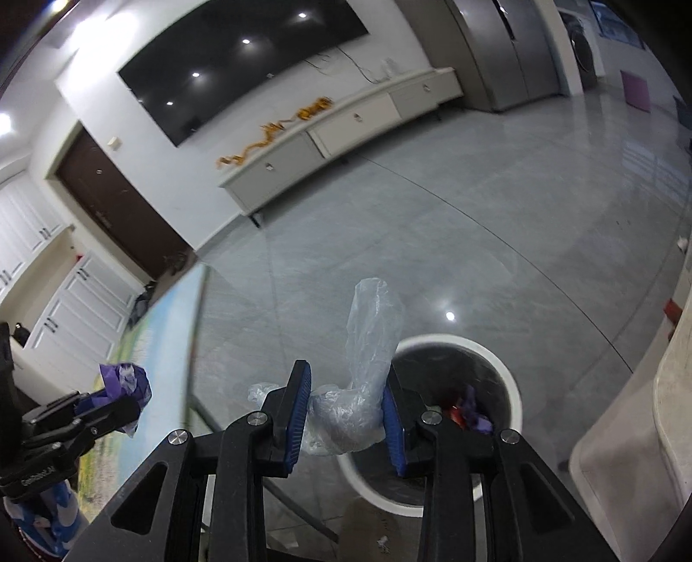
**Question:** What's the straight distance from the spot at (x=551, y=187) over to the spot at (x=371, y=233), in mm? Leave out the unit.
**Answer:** 787

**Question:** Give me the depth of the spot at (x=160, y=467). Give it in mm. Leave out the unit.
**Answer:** 51

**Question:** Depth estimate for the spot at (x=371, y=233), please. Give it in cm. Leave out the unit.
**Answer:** 104.9

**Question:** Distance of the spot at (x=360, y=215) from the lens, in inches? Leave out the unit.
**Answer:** 46.4

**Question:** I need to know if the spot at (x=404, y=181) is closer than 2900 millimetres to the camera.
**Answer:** Yes.

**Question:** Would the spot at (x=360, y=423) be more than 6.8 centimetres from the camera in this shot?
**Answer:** Yes.

